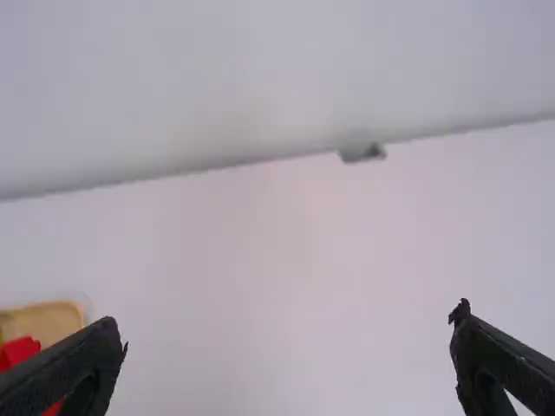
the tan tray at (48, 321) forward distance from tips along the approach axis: 166 mm
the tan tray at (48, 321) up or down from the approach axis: down
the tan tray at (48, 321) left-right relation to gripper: left
